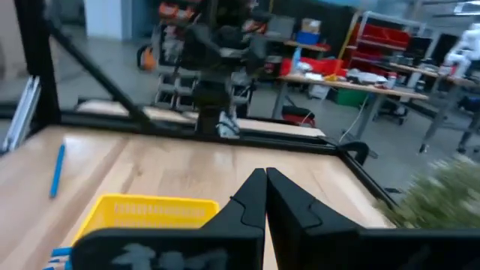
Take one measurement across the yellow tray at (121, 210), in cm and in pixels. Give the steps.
True span ≈ 15.4 cm
Edges: (86, 219), (217, 203)
Span in pixels = √((217 − 86)² + (219 − 203)²) = 132 px
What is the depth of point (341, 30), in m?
4.21
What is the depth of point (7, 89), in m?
2.61
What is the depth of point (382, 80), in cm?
259.4
